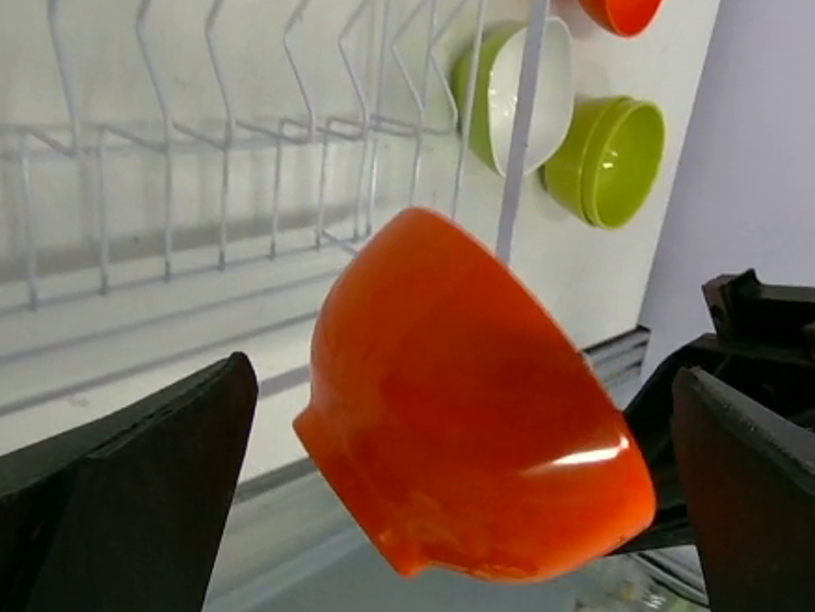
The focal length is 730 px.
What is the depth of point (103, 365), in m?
0.353
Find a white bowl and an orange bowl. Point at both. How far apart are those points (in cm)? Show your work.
White bowl: pixel (557, 73), depth: about 53.4 cm
Orange bowl: pixel (462, 426), depth: about 15.9 cm
Offset across the image: about 19.8 cm
Depth offset = 53.4 - 15.9 = 37.5 cm
Straight-line distance = sqrt(offset across the image^2 + depth offset^2) = sqrt(19.8^2 + 37.5^2) = 42.4 cm
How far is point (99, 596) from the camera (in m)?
0.093
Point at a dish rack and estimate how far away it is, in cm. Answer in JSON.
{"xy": [177, 51], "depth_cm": 33.3}
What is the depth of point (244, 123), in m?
0.368
